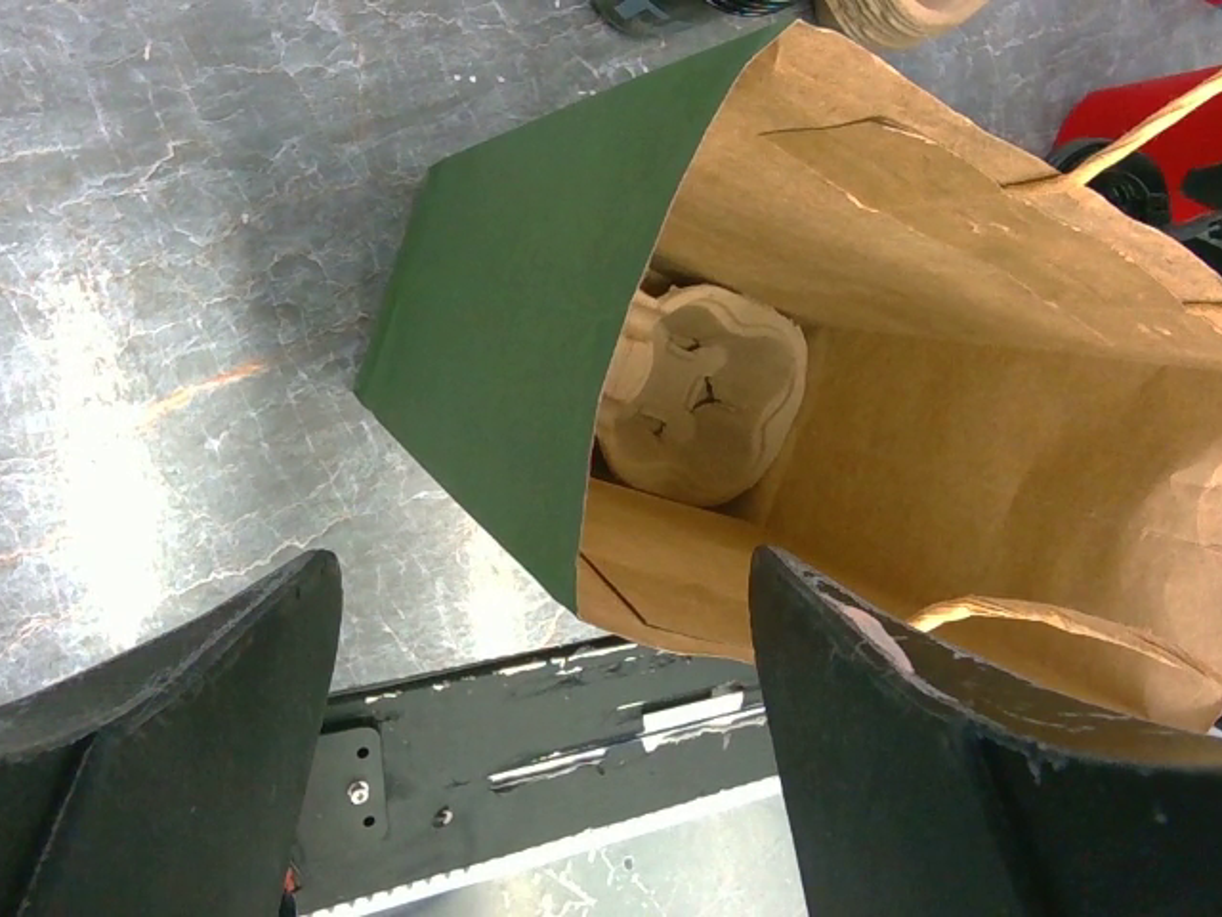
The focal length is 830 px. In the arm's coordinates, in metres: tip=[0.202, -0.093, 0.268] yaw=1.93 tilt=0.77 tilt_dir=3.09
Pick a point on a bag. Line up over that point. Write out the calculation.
Bag: at (1070, 438)
Where the gripper would land: (480, 516)
Gap right in the picture ~ 0.225 m
Gap up in the picture ~ -0.001 m
Picture right, in the arm's axes = (cos(yaw), sin(yaw)) = (cos(1.93), sin(1.93)) = (-0.352, 0.936)
Picture up, in the arm's axes = (-sin(yaw), cos(yaw)) = (-0.936, -0.352)
Move = gap right * picture right + gap up * picture up = 0.225 * (-0.352, 0.936) + (-0.001) * (-0.936, -0.352) = (-0.078, 0.211) m
Target = tip + move = (0.202, -0.093) + (-0.078, 0.211) = (0.124, 0.118) m
Distance to move = sqrt((-0.078)**2 + 0.211**2) = 0.225 m
Lined up to begin with (within 0.02 m)? 0.225 >= 0.02, so no
